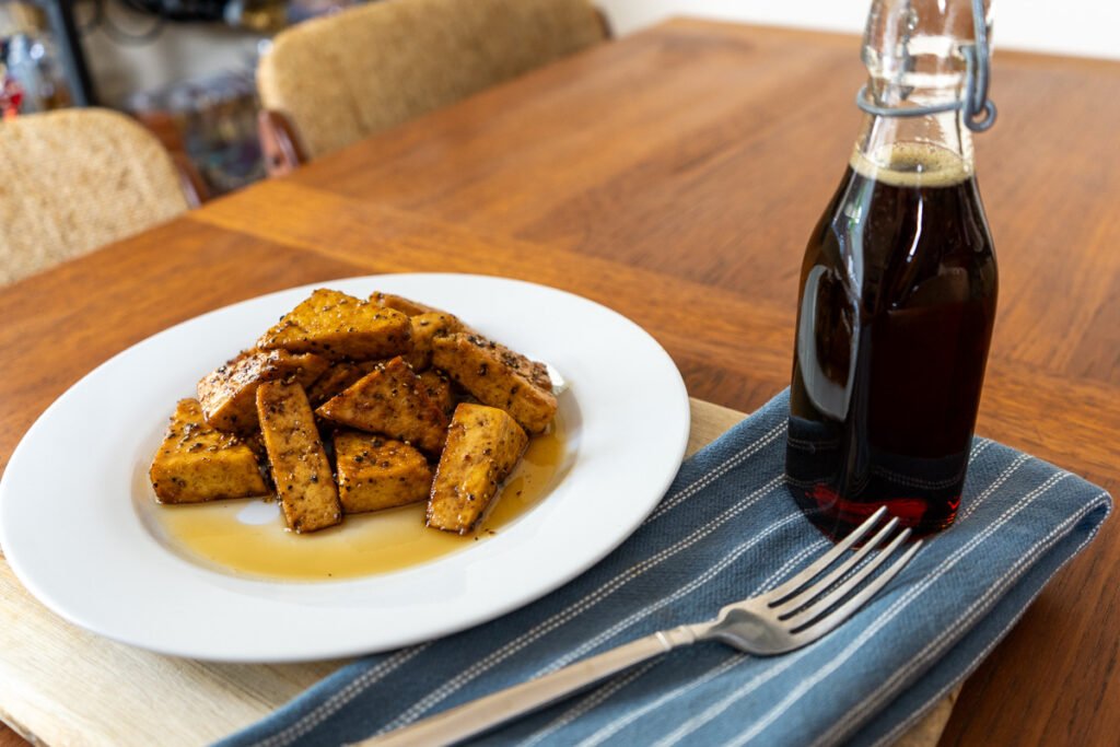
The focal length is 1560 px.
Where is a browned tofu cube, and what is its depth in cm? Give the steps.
Position in the image: (340, 328)
Edges: (265, 333), (411, 330)
Span in pixels = √((411 - 265)² + (333 - 330)²) = 146 px
True span ≈ 5.5 cm
Depth = focal length · true span / span in pixels = 1560 · 5.5 / 146 = 58.8 cm
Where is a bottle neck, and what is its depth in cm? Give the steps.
Position in the image: (914, 149)
Edges: (853, 148), (971, 150)
Span in pixels = √((971 - 853)² + (150 - 148)²) = 118 px
True span ≈ 3.6 cm
Depth = focal length · true span / span in pixels = 1560 · 3.6 / 118 = 47.6 cm
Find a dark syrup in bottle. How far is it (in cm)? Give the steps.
Position in the image: (890, 340)
Edges: (867, 515), (918, 146)
Span in pixels = √((918 - 867)² + (515 - 146)²) = 373 px
True span ≈ 11.8 cm
Depth = focal length · true span / span in pixels = 1560 · 11.8 / 373 = 49.4 cm
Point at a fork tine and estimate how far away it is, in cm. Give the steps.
Position in the image: (853, 602)
Edges: (797, 645), (921, 546)
Span in pixels = √((921 - 797)² + (645 - 546)²) = 159 px
True span ≈ 4.9 cm
Depth = focal length · true span / span in pixels = 1560 · 4.9 / 159 = 48.1 cm
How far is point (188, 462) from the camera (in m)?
0.558
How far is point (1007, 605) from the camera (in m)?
0.496
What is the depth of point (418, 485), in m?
0.556
